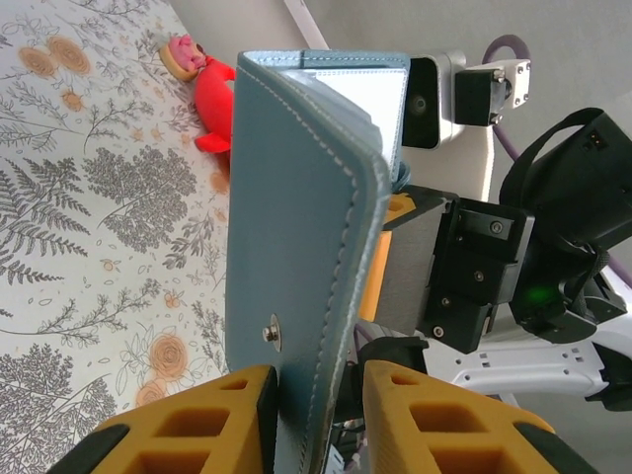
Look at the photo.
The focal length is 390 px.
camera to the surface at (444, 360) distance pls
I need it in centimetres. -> 42.4 cm
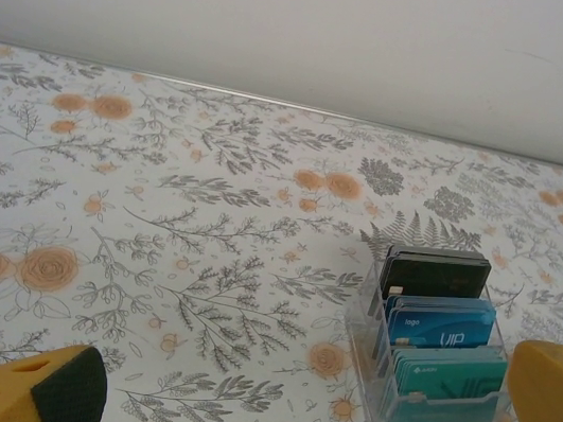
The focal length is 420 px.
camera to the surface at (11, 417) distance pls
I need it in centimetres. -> 6.8 cm
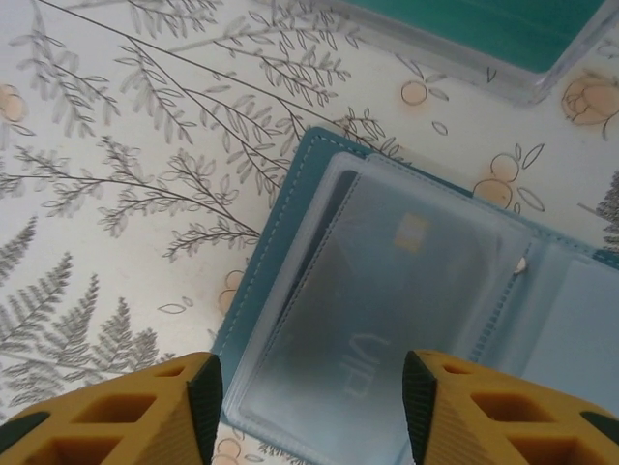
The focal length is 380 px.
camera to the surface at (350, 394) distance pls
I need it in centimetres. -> 12.5 cm
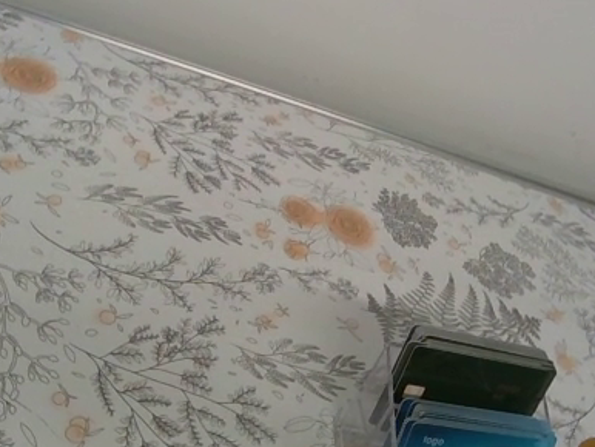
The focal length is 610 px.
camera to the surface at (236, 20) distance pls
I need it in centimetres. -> 55.8 cm
